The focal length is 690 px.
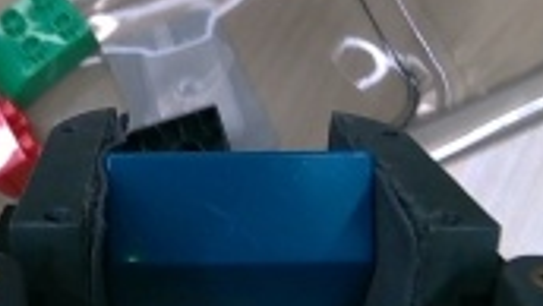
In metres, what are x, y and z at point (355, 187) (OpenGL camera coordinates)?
(0.011, -0.005, -0.093)

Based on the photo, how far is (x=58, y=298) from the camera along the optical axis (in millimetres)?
74

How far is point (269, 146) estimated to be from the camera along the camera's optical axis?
282mm

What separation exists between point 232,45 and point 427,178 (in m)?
0.21

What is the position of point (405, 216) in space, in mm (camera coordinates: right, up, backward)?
(15, -7, -82)

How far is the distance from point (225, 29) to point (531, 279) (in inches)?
9.23

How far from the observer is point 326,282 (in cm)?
9.0

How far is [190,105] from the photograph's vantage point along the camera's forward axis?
28.6 centimetres

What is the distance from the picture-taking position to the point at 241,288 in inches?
3.50

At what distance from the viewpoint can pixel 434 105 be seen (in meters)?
0.29

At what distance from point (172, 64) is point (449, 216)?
0.735ft

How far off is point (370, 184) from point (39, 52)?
208mm

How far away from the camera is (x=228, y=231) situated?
0.289 ft

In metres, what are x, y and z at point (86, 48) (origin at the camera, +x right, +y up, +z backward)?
(-0.078, 0.044, -0.281)

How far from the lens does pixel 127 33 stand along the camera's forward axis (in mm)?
294

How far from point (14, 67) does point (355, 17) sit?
14.5cm

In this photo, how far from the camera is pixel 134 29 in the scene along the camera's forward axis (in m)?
0.29

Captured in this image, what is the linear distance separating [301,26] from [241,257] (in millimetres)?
222
